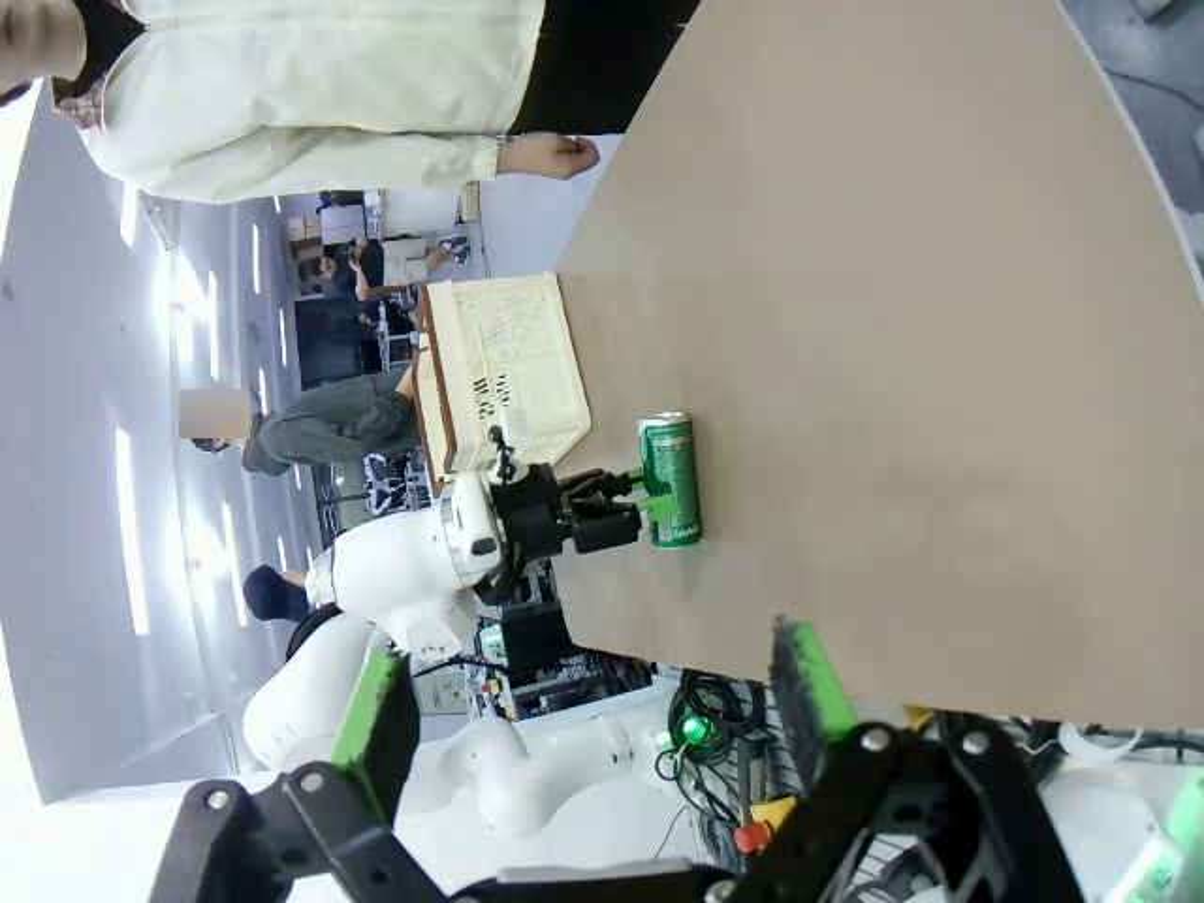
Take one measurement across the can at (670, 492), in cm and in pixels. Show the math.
True size ≈ 13.8 cm
Opposite edges: (664, 412), (675, 546)
Size in pixels = √((675 − 664)² + (546 − 412)²) = 134 px
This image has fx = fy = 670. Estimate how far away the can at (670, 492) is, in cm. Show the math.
Distance from the camera = focal length × true size ÷ size in pixels = 670 × 13.8 ÷ 134 = 69.0 cm
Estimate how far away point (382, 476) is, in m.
5.76
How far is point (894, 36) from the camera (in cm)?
32.7
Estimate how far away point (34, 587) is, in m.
1.77
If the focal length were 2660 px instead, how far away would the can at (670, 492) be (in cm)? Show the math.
Distance from the camera = focal length × true size ÷ size in pixels = 2660 × 13.8 ÷ 134 = 273.9 cm
